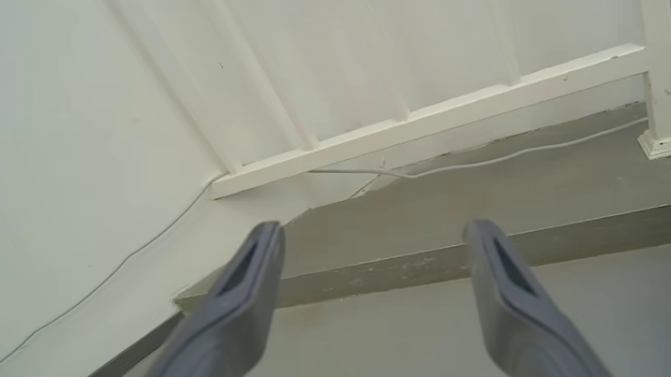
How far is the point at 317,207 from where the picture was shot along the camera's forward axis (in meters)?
1.122

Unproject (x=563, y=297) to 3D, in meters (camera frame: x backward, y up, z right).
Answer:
(-0.649, -0.159, 0.333)

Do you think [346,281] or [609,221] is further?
[346,281]

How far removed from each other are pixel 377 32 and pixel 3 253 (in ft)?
2.612

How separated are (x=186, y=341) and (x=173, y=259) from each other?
1.009 meters

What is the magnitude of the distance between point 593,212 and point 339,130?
0.574 m

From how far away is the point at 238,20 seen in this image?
77.3cm

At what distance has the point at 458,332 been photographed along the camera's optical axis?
690mm

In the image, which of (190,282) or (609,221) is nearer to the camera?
(609,221)

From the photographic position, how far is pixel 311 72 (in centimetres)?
101.3

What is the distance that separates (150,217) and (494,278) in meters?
0.983

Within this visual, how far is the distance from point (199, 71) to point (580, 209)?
0.746 m

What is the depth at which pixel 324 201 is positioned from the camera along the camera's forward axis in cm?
111.8

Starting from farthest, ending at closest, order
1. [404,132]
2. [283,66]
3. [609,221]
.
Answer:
[283,66], [404,132], [609,221]

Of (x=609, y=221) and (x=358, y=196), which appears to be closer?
(x=609, y=221)

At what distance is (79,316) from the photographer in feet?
3.169

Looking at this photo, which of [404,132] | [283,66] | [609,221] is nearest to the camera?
[609,221]

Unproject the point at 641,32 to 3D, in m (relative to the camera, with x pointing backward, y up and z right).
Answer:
(-0.637, 0.226, 0.441)

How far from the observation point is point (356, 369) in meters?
0.728

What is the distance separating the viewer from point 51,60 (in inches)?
32.62

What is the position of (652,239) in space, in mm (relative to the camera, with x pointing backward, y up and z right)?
(-644, -74, 465)

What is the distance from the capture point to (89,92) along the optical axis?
34.15 inches

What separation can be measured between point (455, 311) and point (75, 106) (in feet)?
2.532
